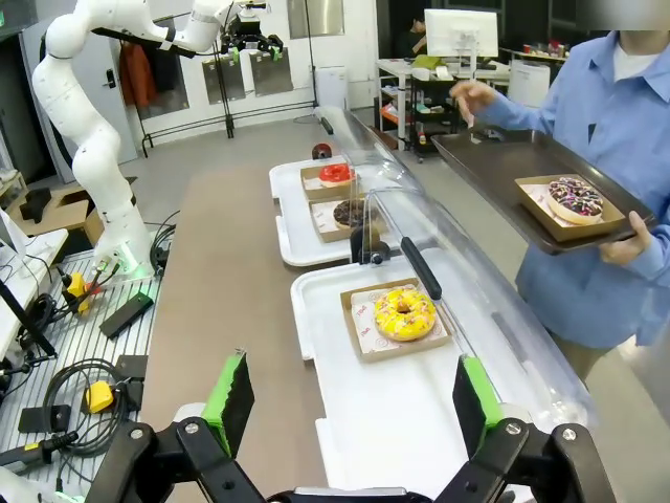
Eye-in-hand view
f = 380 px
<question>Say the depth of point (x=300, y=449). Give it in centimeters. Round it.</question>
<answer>43 cm</answer>
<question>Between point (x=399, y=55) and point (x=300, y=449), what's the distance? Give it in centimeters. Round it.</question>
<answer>405 cm</answer>
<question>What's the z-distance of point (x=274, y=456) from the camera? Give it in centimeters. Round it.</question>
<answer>42 cm</answer>
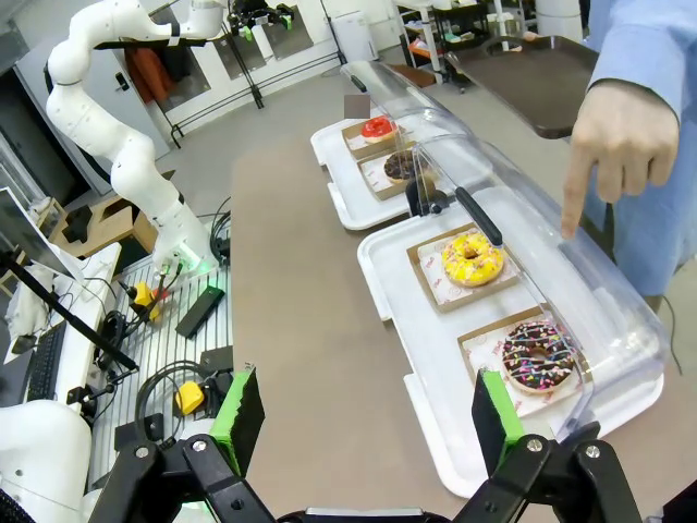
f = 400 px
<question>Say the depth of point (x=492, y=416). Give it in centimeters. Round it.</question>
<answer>12 cm</answer>
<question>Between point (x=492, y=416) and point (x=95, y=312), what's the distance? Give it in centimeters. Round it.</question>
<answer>118 cm</answer>
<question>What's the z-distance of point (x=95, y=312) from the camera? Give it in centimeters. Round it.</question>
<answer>98 cm</answer>
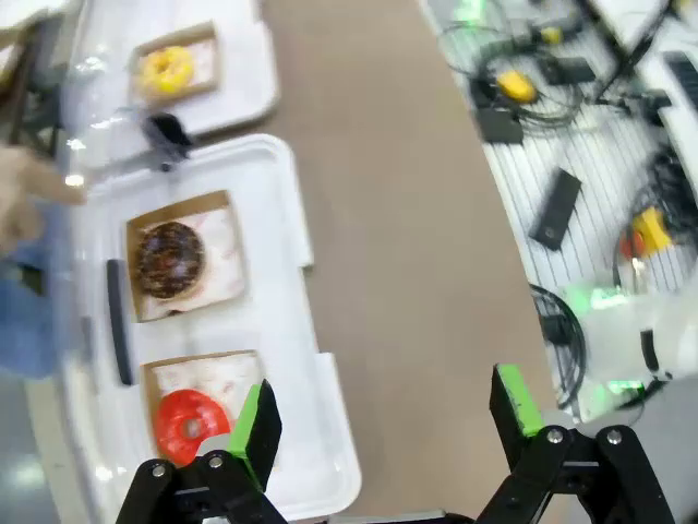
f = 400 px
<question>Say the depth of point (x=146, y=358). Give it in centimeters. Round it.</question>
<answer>41 cm</answer>
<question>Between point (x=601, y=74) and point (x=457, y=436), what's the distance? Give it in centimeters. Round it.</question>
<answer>107 cm</answer>
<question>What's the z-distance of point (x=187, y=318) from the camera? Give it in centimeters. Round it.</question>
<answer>43 cm</answer>
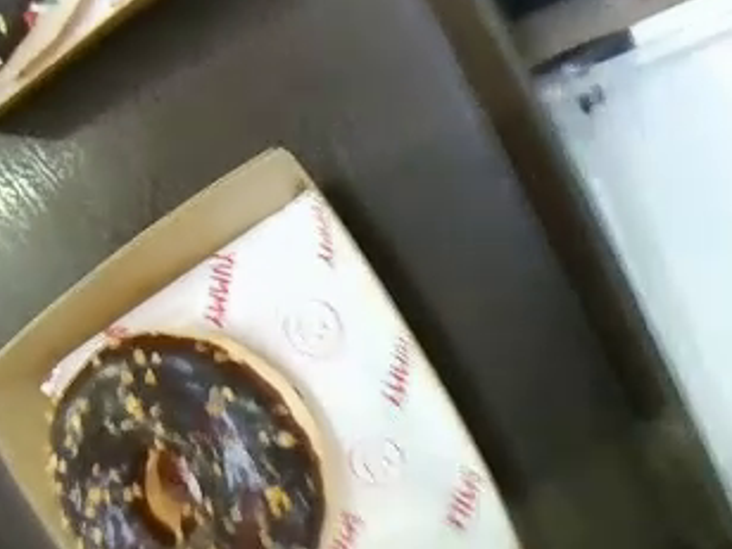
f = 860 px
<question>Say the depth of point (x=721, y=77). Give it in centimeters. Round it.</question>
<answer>39 cm</answer>
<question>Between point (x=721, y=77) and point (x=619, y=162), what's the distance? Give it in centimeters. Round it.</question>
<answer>7 cm</answer>
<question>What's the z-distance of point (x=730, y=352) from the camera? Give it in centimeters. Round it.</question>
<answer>42 cm</answer>
